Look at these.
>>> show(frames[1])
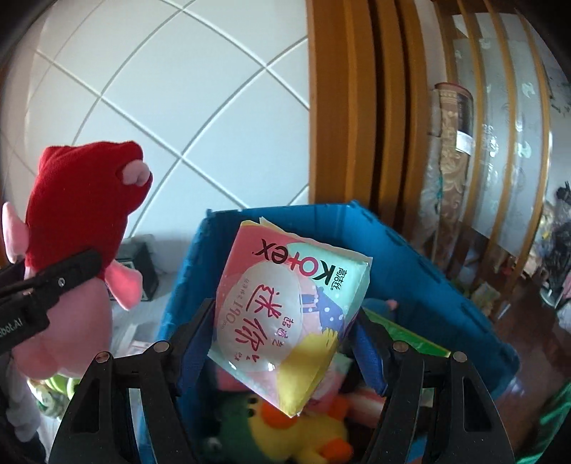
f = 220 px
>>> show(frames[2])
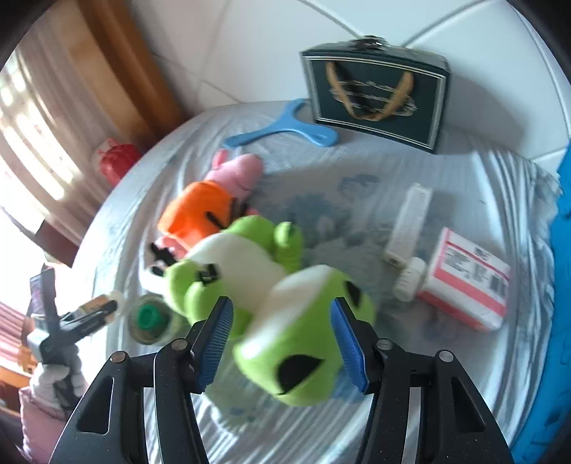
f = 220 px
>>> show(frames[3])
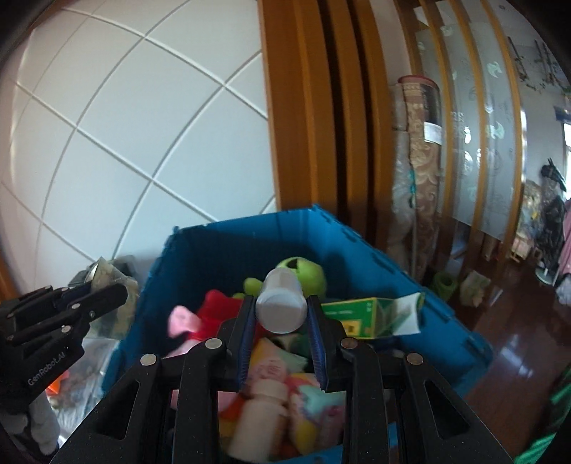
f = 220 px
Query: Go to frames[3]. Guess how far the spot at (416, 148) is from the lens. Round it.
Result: 0.78 m
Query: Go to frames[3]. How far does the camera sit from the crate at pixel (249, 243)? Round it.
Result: 0.61 m
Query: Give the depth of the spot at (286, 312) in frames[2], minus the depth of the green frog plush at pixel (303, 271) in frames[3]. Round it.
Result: -0.22 m
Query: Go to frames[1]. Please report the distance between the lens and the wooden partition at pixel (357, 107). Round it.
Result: 0.54 m
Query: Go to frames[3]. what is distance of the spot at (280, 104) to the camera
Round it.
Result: 0.60 m
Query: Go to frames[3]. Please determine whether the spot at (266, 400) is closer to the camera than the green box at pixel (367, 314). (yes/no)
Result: yes
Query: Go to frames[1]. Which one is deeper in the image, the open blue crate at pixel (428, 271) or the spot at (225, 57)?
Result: the spot at (225, 57)
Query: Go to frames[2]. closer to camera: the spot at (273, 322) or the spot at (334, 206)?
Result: the spot at (273, 322)
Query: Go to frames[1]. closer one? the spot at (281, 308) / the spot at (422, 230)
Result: the spot at (281, 308)
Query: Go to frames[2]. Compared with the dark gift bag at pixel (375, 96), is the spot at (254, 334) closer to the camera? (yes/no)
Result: yes
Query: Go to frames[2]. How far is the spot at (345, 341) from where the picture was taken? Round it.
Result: 0.09 m
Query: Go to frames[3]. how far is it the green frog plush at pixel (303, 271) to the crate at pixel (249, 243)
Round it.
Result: 0.27 m
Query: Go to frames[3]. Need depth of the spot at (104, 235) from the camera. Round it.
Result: 0.65 m
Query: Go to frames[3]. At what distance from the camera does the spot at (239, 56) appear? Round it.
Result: 0.57 m
